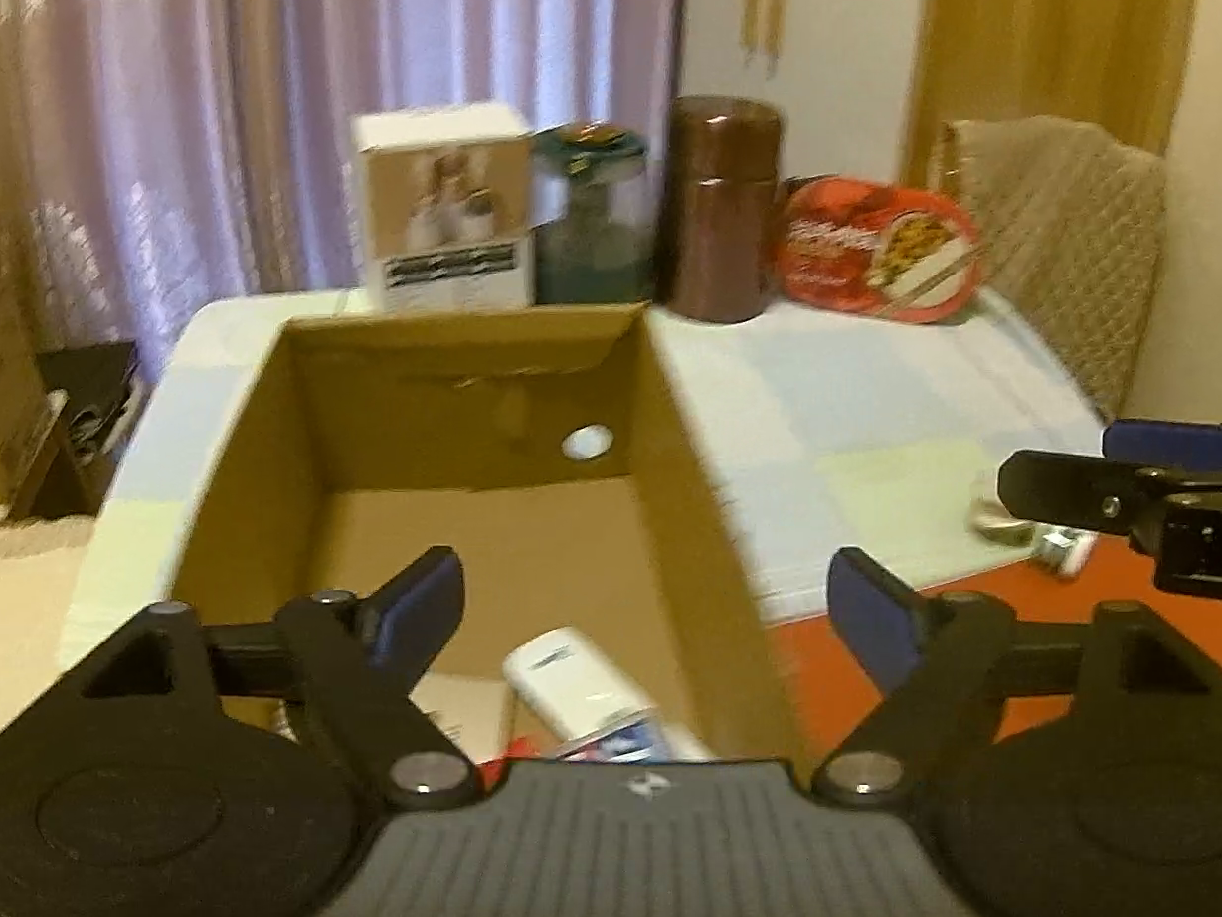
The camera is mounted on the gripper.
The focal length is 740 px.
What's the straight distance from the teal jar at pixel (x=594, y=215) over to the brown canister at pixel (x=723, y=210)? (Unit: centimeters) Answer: 11.4
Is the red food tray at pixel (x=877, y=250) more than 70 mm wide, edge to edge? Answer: Yes.
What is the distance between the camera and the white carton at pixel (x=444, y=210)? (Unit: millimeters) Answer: 548
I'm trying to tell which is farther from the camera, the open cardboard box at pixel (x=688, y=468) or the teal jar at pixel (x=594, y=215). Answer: teal jar
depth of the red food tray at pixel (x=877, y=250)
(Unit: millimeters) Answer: 691
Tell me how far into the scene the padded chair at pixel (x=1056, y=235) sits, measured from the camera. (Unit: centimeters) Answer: 80.5
